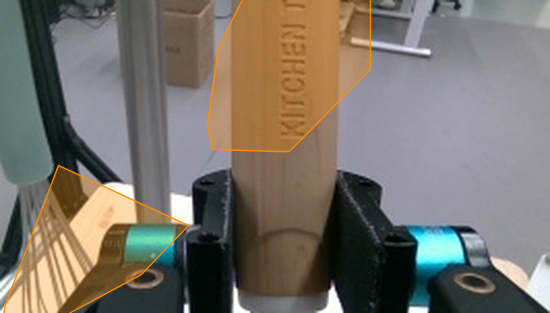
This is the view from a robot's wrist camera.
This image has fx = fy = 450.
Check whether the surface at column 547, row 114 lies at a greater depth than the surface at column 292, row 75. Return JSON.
{"estimate": true}
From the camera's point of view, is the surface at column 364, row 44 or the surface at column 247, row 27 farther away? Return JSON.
{"estimate": "surface at column 364, row 44"}
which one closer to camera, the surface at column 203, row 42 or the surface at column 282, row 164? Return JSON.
{"estimate": "surface at column 282, row 164"}
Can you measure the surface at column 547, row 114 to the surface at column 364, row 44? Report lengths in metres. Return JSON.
{"estimate_m": 1.1}
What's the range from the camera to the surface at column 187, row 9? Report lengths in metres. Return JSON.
{"estimate_m": 2.3}
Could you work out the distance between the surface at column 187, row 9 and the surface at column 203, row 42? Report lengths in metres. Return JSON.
{"estimate_m": 0.2}
